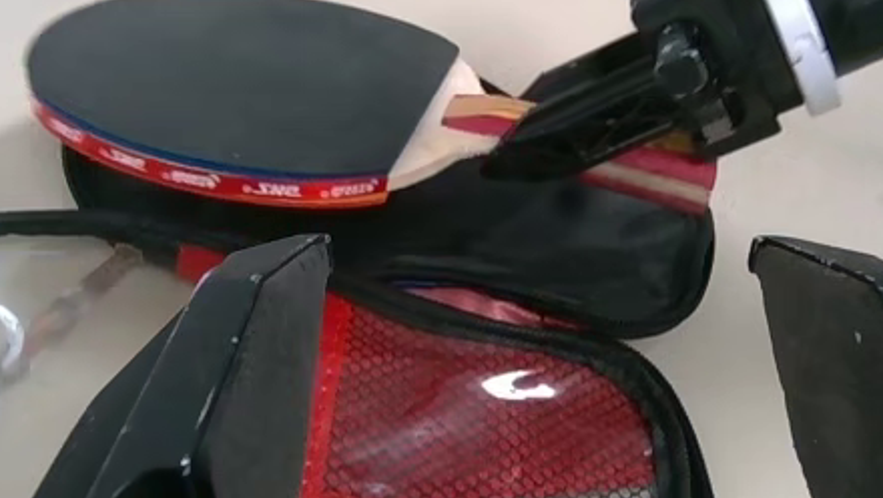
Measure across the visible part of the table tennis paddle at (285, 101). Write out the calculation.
Physical size ≈ 16.9 cm
Edges: (29, 69), (505, 129)
Apparent size = sqrt((505 - 29)^2 + (129 - 69)^2) = 480 px
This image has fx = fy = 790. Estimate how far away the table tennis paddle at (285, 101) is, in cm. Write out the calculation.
Distance from the camera = focal length * physical size / apparent size = 790 * 16.9 / 480 = 27.8 cm
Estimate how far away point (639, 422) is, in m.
0.235
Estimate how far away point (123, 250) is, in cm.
28.4
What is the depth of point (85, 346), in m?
0.253
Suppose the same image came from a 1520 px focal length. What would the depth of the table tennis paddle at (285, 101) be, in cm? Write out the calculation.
Distance from the camera = focal length * physical size / apparent size = 1520 * 16.9 / 480 = 53.5 cm
